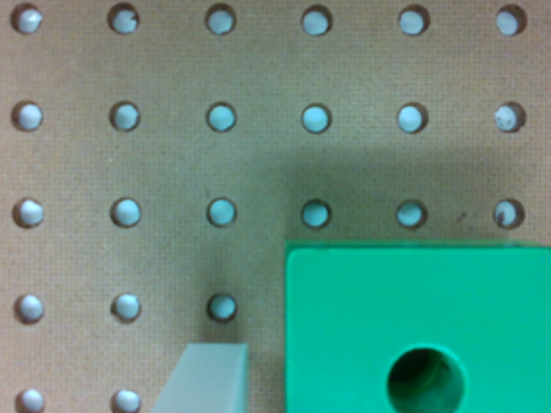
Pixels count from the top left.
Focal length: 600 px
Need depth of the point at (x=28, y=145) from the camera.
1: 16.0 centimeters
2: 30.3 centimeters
1: 16.0 centimeters
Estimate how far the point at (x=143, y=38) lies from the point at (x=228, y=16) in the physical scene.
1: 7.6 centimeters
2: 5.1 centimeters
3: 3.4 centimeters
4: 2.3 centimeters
4: 2.3 centimeters
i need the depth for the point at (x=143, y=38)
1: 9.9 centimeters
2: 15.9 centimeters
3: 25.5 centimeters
2: 15.9 centimeters
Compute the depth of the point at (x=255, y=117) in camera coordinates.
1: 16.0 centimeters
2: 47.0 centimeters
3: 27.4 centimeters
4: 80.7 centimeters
1: 16.0 centimeters
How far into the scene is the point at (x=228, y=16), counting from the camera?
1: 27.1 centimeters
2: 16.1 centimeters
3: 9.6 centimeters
2: 16.1 centimeters
